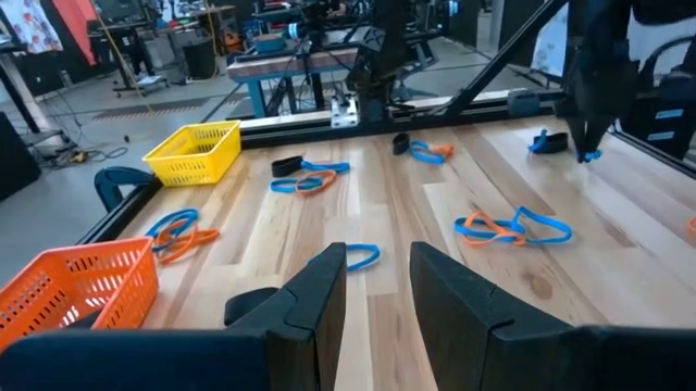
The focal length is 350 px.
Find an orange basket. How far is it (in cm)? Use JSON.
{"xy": [81, 280], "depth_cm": 35.4}
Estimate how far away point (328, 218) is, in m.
0.438
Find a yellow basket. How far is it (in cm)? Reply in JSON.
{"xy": [189, 161], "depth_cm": 53.2}
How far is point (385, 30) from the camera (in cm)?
56.2
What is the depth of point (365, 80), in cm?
61.5
